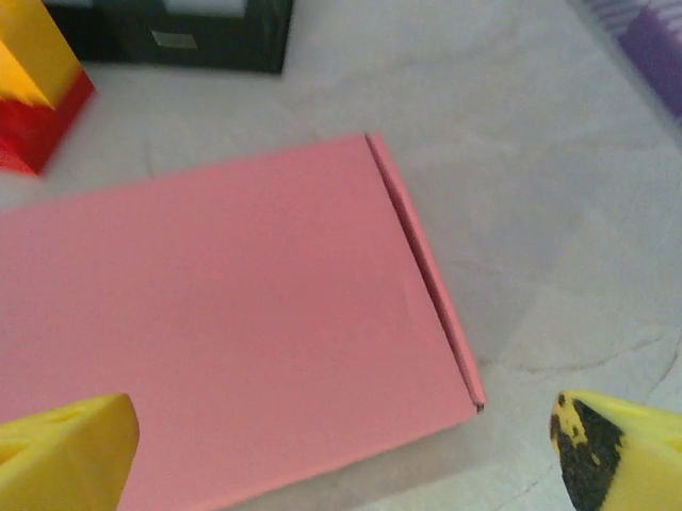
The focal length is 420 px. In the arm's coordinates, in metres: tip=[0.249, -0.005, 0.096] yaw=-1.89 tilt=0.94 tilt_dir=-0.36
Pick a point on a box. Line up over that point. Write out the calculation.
Box: pixel (261, 298)
Going straight down, the gripper lands at: (335, 435)
Error right in the image ≈ -0.028 m
Error up in the image ≈ 0.050 m
Image right, in the arm's axes = (cos(yaw), sin(yaw)) = (cos(-1.89), sin(-1.89)) = (-0.314, -0.949)
Image up, in the arm's axes = (-sin(yaw), cos(yaw)) = (0.949, -0.314)
Move = error right * image right + error up * image up = -0.028 * (-0.314, -0.949) + 0.050 * (0.949, -0.314) = (0.056, 0.011) m
Goal = tip + move = (0.249, -0.005) + (0.056, 0.011) = (0.305, 0.006) m
Distance to move = sqrt(0.056^2 + 0.011^2) = 0.057 m
Lined up before the move (within 0.02 m)? 0.057 >= 0.02, so no
